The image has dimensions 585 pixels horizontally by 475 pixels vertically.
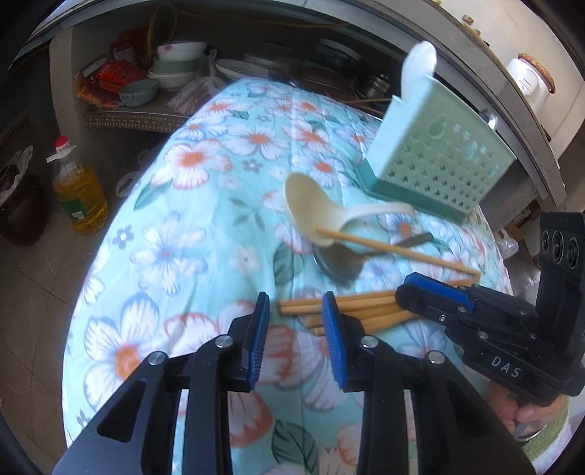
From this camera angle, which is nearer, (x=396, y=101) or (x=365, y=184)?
(x=396, y=101)

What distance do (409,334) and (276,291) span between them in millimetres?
100

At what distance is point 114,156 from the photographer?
57.3 cm

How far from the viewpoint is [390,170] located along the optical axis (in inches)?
7.86

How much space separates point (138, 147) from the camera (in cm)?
69.9

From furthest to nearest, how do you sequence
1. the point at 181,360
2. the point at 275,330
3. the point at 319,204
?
the point at 319,204 → the point at 275,330 → the point at 181,360

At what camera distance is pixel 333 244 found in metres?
0.16

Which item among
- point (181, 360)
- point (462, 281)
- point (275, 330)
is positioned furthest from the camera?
point (462, 281)

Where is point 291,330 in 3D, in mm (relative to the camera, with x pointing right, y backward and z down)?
(-1, -113, 45)

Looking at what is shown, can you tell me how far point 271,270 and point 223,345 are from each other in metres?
0.06

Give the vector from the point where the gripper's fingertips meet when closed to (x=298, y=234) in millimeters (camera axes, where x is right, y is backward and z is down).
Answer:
(4, -24, -43)

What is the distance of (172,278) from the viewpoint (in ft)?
0.36

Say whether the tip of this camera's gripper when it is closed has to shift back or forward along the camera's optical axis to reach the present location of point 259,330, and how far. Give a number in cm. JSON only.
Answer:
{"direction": "back", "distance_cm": 4.2}

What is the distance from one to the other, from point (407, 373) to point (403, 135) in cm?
19.0

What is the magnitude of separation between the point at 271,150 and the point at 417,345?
203mm

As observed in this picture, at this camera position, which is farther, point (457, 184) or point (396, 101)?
point (457, 184)

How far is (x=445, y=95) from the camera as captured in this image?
0.13 meters

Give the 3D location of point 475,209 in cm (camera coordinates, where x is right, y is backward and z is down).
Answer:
(34.0, -31.1, -6.7)

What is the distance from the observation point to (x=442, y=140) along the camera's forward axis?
0.17m

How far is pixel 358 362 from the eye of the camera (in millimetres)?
70

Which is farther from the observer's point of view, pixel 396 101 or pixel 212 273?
pixel 396 101

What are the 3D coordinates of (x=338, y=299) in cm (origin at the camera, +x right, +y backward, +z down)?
(2.8, -13.6, 3.3)

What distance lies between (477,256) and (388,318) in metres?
0.22

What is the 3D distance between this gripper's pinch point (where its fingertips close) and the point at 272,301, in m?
0.02

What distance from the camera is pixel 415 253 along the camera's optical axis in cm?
19.1

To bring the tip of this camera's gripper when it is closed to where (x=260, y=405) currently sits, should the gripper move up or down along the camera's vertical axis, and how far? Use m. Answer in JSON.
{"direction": "down", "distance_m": 0.040}

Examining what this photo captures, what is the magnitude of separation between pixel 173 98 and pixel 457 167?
0.60m
